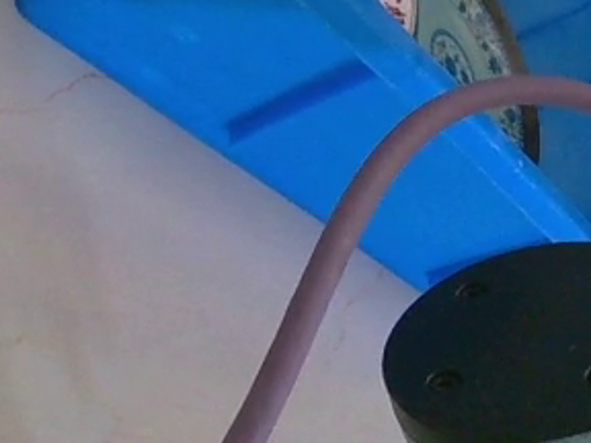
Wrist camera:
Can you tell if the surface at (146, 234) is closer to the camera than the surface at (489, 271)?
No
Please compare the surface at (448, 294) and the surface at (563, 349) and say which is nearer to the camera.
Of the surface at (448, 294) and the surface at (563, 349), the lower depth value goes to the surface at (563, 349).
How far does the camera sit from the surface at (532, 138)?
The depth of the surface at (532, 138) is 51.3 cm.
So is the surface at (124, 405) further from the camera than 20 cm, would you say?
Yes
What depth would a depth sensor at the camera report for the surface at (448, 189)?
The scene depth at the surface at (448, 189) is 33.3 cm.
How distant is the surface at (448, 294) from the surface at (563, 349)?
The direct distance between the surface at (563, 349) and the surface at (448, 294) works out to 3.0 cm.
